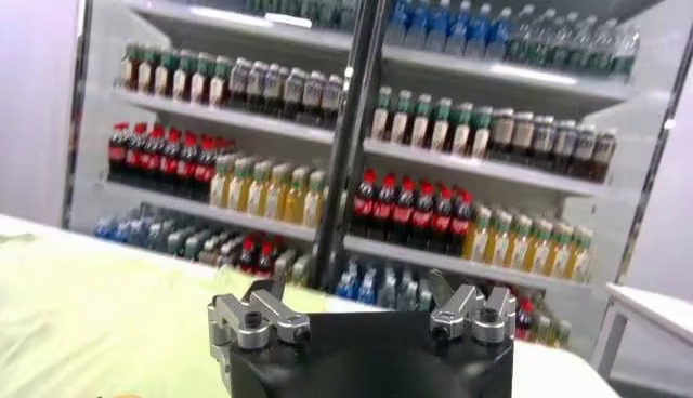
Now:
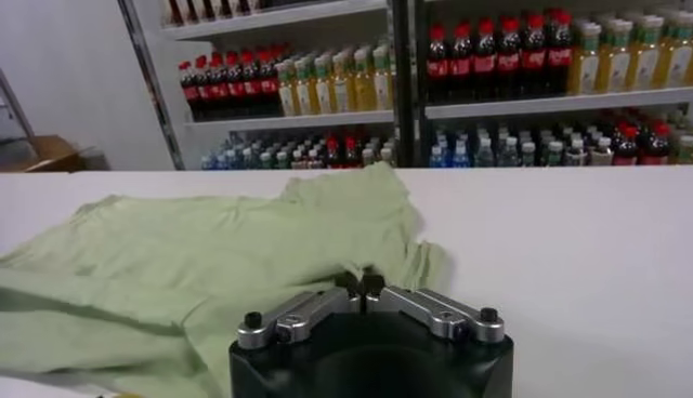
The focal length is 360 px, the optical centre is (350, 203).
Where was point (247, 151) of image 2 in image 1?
[155, 228]
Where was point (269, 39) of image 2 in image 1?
[217, 132]
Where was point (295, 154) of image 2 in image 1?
[206, 244]
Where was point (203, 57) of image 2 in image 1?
[143, 125]
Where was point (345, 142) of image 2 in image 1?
[262, 247]
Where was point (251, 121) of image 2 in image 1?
[171, 199]
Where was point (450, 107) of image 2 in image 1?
[366, 242]
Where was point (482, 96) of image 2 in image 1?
[394, 240]
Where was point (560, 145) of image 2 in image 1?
hidden
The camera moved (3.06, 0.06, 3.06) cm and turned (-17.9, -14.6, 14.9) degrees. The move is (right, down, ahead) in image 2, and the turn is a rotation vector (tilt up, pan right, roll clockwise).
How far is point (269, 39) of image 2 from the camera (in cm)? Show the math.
In image 1: (217, 132)
Lens distortion: small
Without the rotation = (217, 132) rotated by (17.9, 14.6, -14.9) degrees = (277, 42)
Shift in x = 277 - 269 = 8 px, too small to triangulate
Depth by eye ≈ 155.0 cm
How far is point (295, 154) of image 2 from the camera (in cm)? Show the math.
In image 1: (206, 244)
Lens distortion: small
Without the rotation = (206, 244) rotated by (17.9, 14.6, -14.9) degrees = (304, 154)
Shift in x = 304 - 295 = 9 px, too small to triangulate
Depth by eye ≈ 144.2 cm
